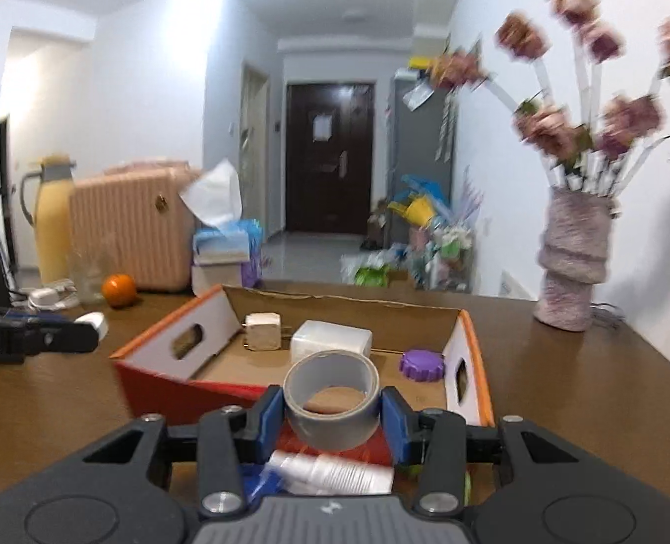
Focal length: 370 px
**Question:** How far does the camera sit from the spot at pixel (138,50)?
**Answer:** 96.3 in.

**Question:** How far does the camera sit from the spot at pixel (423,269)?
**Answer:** 91.8 in.

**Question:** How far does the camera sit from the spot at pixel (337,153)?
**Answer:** 182.4 in.

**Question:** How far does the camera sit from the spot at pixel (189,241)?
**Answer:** 24.6 in.

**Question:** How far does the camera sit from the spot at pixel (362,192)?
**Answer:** 185.6 in.

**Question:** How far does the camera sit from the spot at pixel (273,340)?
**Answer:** 17.8 in.

